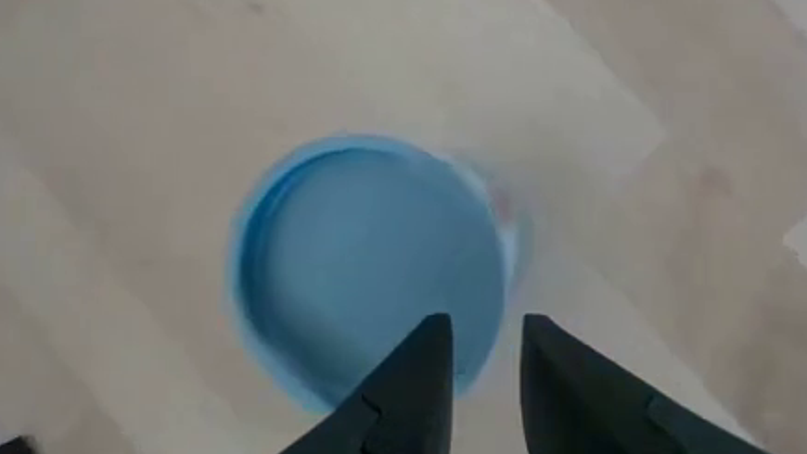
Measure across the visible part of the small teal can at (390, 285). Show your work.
Physical size ~ 6.4 cm
Opposite edges: (231, 236), (500, 320)
Apparent size = sqrt((500 - 231)**2 + (320 - 236)**2) = 282 px
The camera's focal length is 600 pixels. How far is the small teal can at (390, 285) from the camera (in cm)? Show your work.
Depth = focal length * physical size / apparent size = 600 * 6.4 / 282 = 13.6 cm
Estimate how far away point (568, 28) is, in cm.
19.4
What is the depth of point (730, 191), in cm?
18.7
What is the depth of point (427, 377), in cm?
7.3
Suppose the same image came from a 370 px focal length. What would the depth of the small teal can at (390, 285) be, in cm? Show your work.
Depth = focal length * physical size / apparent size = 370 * 6.4 / 282 = 8.4 cm
